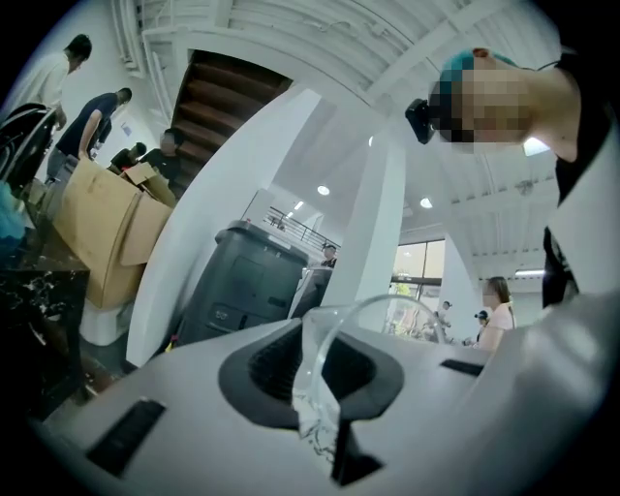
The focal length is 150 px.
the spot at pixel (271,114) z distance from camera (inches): 28.6
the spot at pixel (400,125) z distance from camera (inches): 40.2
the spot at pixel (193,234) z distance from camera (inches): 24.3
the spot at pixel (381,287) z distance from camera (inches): 24.8
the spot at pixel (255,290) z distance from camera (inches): 28.1
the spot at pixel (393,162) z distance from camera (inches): 32.3
